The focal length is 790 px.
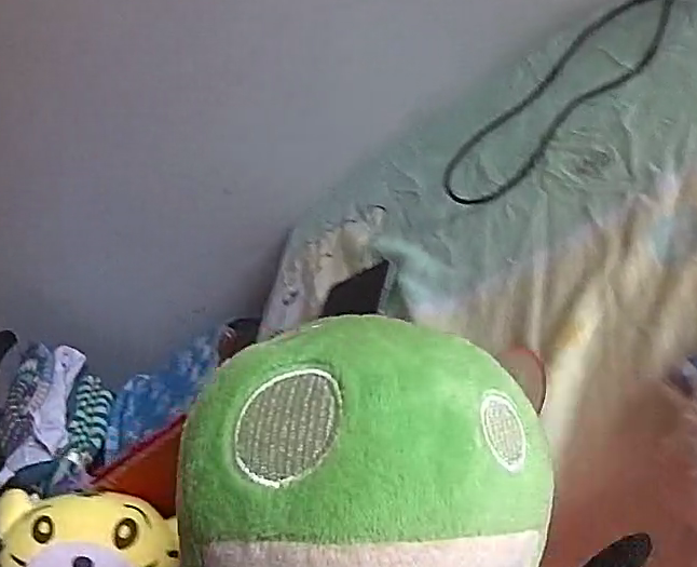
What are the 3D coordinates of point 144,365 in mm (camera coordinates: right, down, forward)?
(-287, 111, 1107)

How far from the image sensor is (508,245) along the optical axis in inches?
21.08

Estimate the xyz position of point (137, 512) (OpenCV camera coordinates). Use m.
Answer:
(-0.134, 0.142, 0.483)

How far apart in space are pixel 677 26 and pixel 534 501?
1.629ft

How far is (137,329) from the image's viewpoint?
105.5cm

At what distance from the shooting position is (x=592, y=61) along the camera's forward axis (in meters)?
0.58

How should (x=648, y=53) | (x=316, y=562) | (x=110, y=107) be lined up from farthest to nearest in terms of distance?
(x=110, y=107)
(x=648, y=53)
(x=316, y=562)

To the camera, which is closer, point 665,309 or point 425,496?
point 425,496

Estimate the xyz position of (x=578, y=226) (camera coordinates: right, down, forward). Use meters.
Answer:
(0.142, -0.038, 0.490)

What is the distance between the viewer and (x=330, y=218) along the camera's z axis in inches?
31.02

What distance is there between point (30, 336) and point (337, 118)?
601 mm

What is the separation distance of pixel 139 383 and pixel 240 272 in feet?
0.66

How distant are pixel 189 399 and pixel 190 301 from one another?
7.37 inches

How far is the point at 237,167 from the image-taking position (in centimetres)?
83.0

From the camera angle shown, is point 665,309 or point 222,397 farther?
point 665,309

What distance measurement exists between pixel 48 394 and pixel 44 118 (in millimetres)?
336

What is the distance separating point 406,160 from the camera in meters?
0.74

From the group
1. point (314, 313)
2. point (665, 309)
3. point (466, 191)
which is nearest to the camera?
point (665, 309)

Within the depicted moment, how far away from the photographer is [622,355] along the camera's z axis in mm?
396

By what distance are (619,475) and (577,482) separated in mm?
25

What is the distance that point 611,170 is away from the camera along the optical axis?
494 mm

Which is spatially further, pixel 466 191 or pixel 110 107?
pixel 110 107

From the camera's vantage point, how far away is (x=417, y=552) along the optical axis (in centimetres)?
12.0
